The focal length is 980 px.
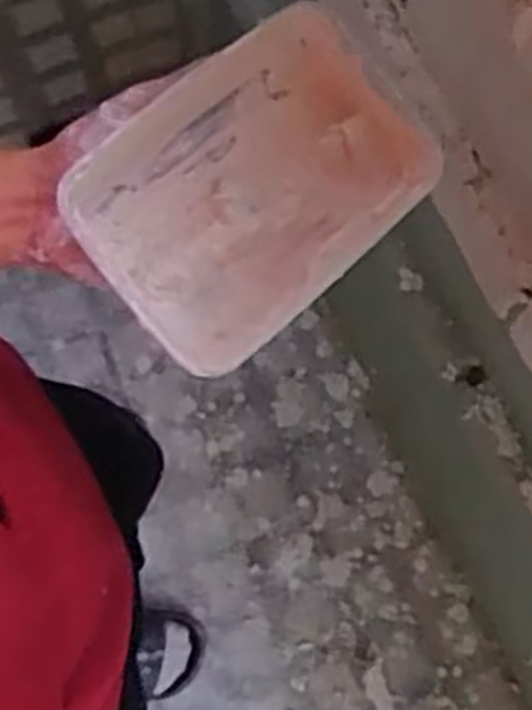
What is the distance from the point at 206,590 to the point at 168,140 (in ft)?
3.698

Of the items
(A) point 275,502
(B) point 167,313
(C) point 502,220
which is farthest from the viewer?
(A) point 275,502

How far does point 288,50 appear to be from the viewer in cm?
49.7

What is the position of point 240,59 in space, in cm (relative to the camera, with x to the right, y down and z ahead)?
(-1.3, -15.1, 49.4)

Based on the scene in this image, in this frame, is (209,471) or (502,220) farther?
(209,471)

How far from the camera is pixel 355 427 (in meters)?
1.595

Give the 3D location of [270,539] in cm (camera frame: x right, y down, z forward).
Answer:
(1.1, 27.6, 154.3)

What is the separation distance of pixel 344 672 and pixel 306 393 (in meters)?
0.419

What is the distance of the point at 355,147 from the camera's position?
0.499 m

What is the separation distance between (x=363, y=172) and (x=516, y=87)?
9.80 inches

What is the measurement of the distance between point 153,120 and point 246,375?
44.14 inches

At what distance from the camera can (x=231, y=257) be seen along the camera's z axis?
481 millimetres

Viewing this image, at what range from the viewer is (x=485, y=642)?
1.511 meters

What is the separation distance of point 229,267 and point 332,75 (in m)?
0.116

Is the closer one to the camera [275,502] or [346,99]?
[346,99]

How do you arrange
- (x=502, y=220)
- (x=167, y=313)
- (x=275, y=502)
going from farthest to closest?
(x=275, y=502)
(x=502, y=220)
(x=167, y=313)

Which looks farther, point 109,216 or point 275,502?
point 275,502

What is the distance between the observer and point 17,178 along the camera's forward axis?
476 mm

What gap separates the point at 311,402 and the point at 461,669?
460 millimetres

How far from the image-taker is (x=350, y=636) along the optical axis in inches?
59.92

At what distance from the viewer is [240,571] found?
1529 millimetres

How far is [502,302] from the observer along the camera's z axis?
847mm

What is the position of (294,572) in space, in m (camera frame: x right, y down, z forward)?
(0.048, 0.325, 1.536)
